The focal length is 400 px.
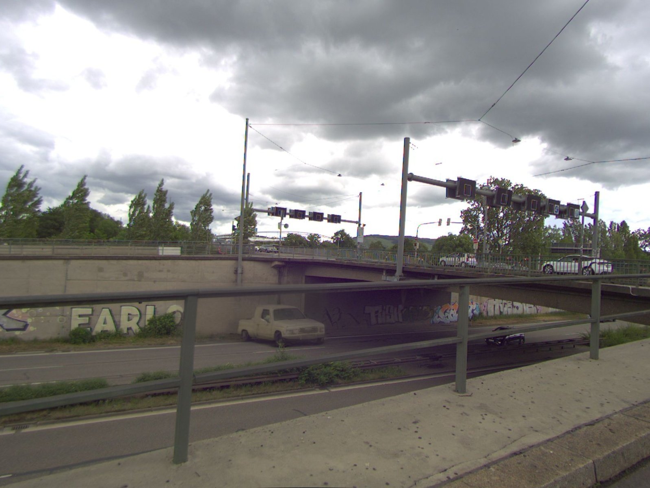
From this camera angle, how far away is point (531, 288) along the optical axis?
20072 millimetres

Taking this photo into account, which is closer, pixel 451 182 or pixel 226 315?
pixel 451 182

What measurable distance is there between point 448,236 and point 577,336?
1539 inches

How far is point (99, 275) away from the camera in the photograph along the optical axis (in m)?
29.3

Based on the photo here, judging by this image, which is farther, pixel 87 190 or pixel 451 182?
pixel 87 190

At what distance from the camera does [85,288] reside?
28.8 meters

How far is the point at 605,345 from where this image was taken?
37.8 meters

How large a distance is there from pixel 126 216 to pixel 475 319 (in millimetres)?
42002

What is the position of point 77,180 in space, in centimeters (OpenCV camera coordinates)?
(-2410, -592, 3806)

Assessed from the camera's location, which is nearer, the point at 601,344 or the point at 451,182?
the point at 451,182

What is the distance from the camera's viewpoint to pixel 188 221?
44411mm

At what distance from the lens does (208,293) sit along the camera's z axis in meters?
33.7

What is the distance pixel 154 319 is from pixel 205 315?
4.18 metres

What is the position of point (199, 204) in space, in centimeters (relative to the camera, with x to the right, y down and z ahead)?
(-1417, -429, 4454)

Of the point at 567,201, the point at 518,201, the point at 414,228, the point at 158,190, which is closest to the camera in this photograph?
the point at 518,201

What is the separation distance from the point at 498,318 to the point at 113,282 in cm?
4556

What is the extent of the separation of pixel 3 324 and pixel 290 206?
3752cm

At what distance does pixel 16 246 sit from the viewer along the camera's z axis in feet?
104

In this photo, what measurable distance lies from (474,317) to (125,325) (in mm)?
40988

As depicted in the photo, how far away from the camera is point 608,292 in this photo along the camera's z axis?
56.1ft

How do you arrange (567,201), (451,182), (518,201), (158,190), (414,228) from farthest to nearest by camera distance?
(414,228) → (158,190) → (567,201) → (518,201) → (451,182)

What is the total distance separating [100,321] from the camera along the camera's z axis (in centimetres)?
2927

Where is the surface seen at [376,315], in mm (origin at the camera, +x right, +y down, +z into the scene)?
(5577, 7475, 43683)
